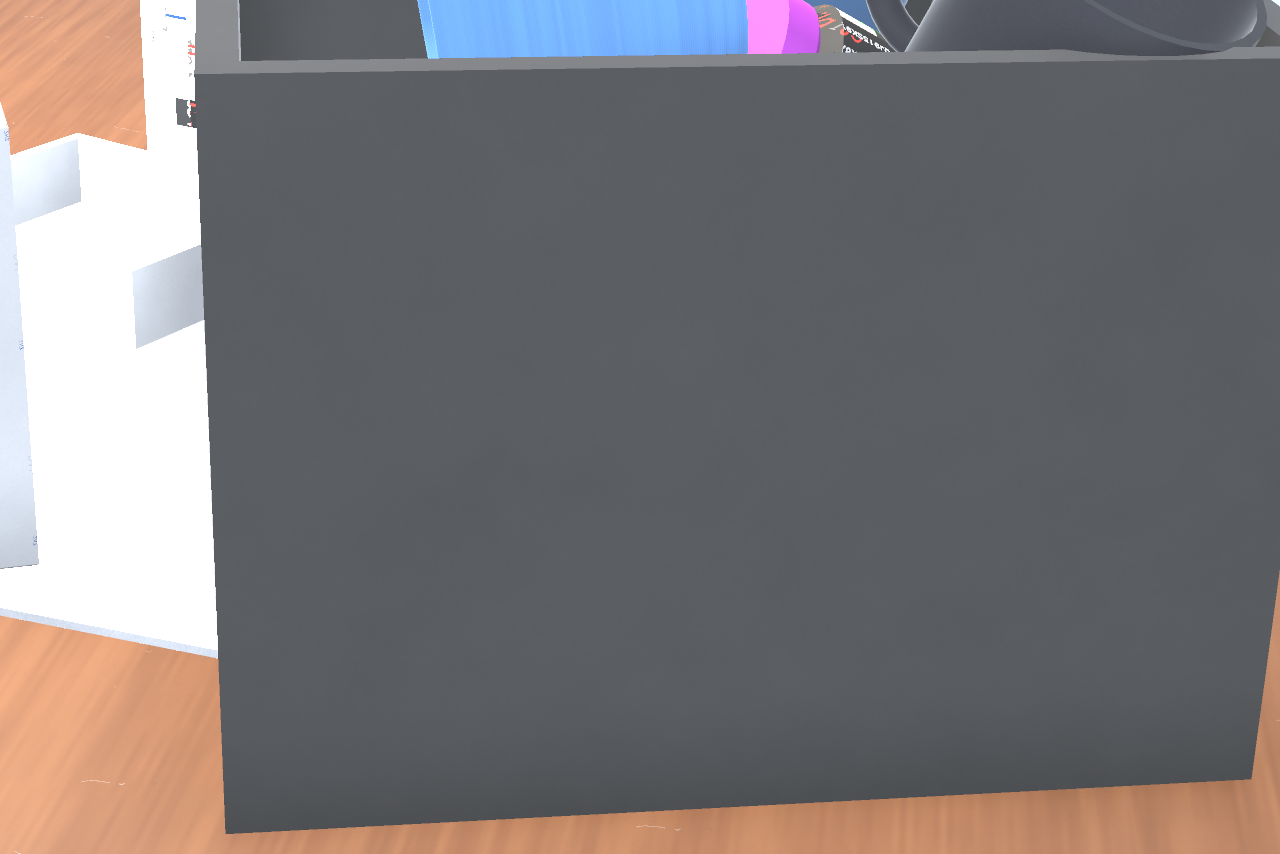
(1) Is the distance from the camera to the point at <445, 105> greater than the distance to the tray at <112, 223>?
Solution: no
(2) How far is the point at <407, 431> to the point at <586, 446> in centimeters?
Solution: Best guess: 4.8cm.
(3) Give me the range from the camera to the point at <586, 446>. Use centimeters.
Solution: Looks like 72.6cm.
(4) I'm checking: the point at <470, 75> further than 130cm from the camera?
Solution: no
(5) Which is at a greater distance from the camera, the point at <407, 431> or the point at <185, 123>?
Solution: The farther one is the point at <185, 123>.
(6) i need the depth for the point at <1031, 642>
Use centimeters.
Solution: I'd estimate 77.1cm.
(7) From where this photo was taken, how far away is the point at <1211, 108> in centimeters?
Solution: Its depth is about 71.2cm.
